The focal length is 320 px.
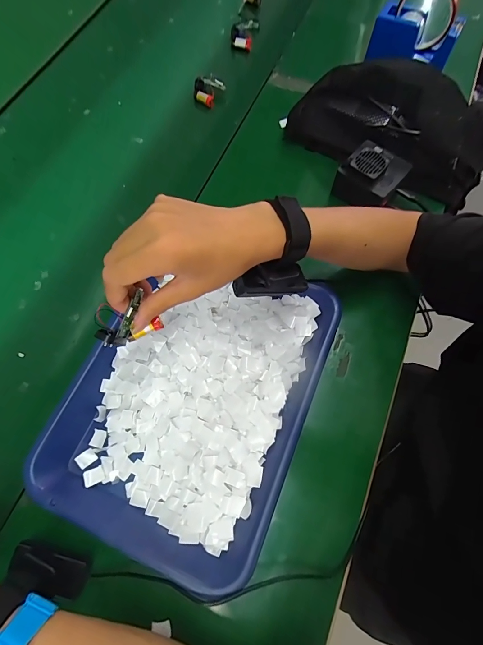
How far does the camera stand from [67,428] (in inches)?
14.04

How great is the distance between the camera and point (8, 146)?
0.531 meters

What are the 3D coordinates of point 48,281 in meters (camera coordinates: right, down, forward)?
(-0.269, -0.057, 0.443)

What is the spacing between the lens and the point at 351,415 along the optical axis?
14.42 inches

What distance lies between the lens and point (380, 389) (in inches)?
14.34

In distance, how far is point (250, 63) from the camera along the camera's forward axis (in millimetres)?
609

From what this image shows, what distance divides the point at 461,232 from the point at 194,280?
0.830 feet

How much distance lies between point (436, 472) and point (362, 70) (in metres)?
0.516

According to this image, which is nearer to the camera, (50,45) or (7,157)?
(7,157)

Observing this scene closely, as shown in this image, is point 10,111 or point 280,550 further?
point 10,111

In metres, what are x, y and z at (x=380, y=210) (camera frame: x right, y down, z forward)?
(0.149, -0.120, 0.342)

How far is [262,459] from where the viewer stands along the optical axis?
337 mm

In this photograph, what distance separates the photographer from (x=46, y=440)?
0.342 m

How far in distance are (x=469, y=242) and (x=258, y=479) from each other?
302 mm

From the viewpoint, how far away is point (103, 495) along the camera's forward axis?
0.338m

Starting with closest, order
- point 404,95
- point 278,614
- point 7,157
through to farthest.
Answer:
point 278,614 < point 404,95 < point 7,157

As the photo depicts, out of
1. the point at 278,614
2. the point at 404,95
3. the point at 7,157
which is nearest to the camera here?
the point at 278,614

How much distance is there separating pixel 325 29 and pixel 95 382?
811 mm

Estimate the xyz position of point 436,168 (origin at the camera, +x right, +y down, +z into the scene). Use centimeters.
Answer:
(27.5, -21.7, 44.9)

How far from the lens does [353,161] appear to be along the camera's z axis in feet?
1.398

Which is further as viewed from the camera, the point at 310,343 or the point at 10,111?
the point at 10,111

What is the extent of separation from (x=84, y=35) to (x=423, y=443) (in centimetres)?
84.9

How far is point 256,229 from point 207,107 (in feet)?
1.429
